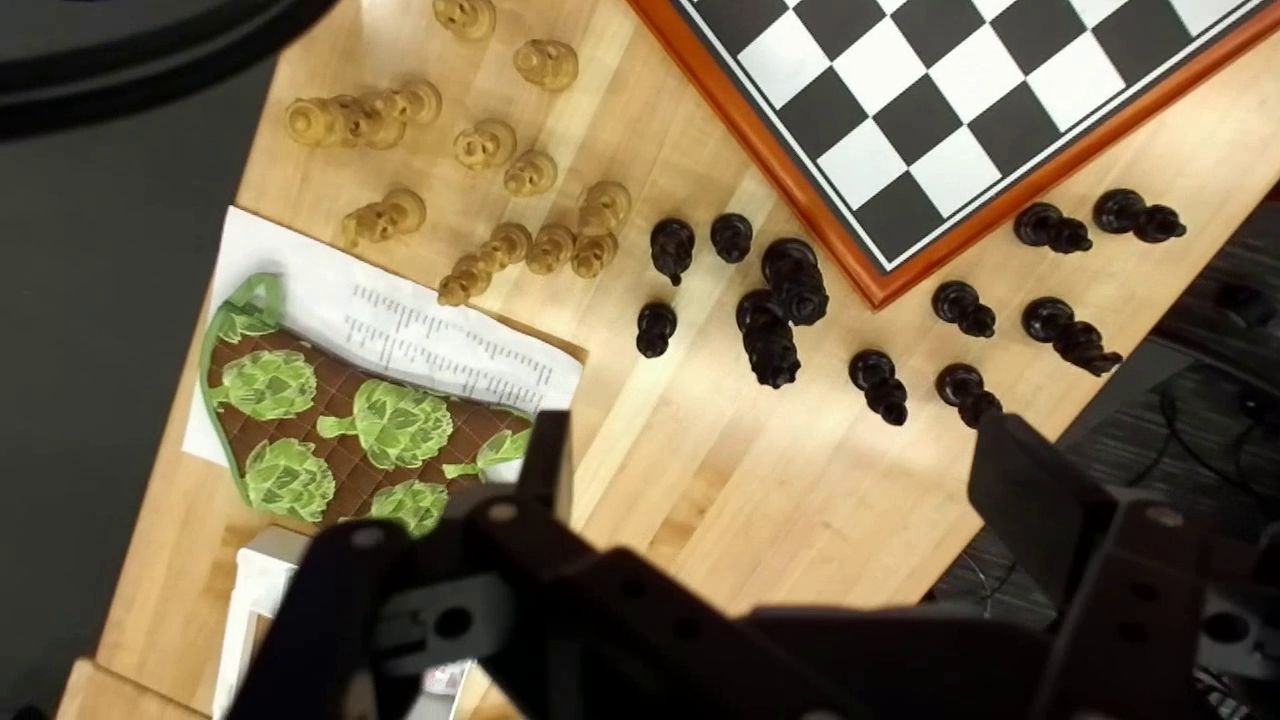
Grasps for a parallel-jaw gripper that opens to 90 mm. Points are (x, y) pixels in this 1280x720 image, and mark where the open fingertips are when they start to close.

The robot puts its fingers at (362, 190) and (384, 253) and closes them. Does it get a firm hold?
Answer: Yes

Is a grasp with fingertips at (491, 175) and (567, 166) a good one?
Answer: No

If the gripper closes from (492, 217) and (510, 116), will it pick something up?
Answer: No

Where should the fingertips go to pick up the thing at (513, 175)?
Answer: [[509, 211], [552, 139]]

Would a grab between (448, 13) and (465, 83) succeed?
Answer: No

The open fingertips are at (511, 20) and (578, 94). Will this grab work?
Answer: Yes

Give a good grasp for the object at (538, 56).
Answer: [[499, 67], [587, 65]]

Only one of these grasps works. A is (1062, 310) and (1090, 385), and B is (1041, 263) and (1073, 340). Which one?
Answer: A

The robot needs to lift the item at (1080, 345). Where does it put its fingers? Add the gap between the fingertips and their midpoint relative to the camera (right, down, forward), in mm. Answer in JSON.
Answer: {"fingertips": [[1073, 313], [1095, 376]], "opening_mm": 44, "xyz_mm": [265, -9, 438]}

